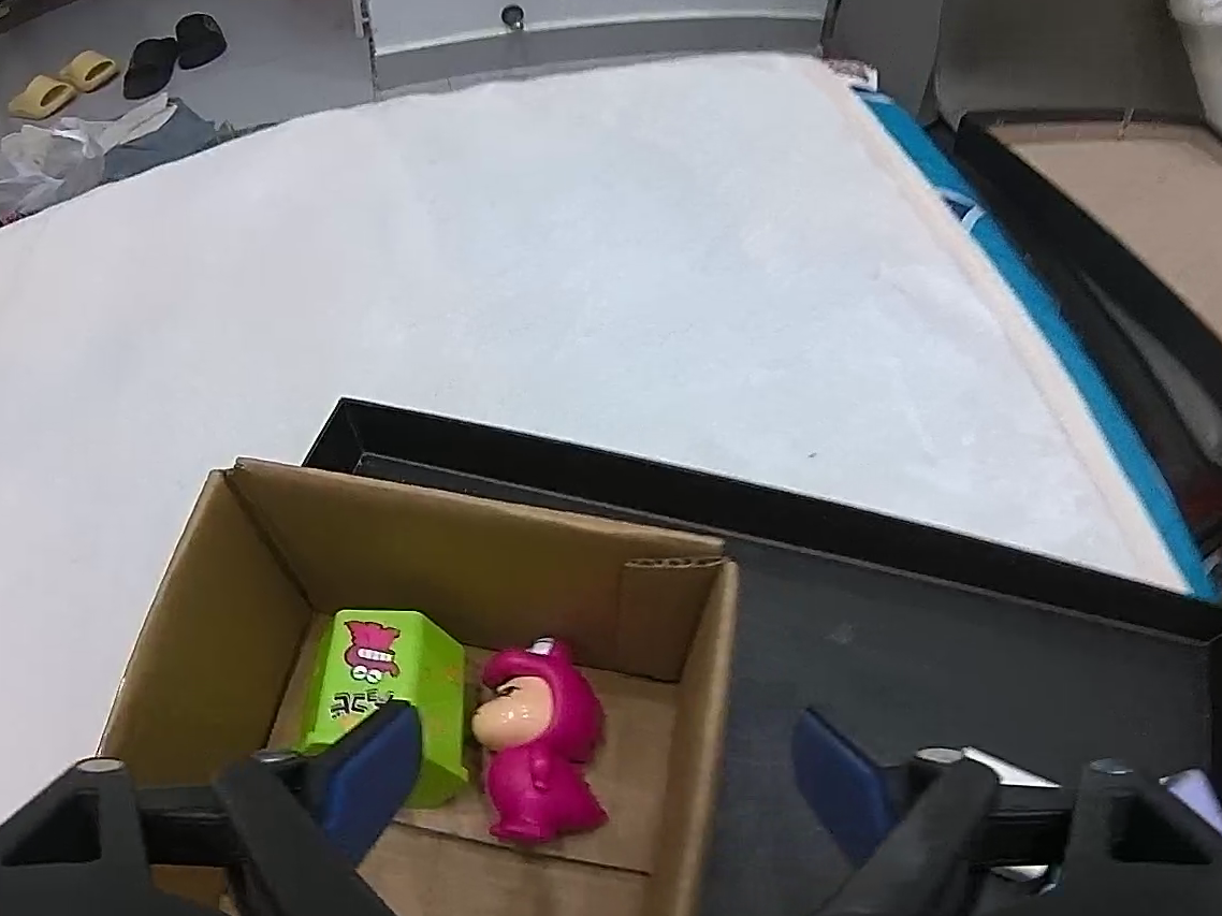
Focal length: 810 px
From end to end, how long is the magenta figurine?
6.0 centimeters
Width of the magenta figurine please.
3.6 centimeters
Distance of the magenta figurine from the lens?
23.4 centimeters
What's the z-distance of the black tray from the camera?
30.1 centimeters
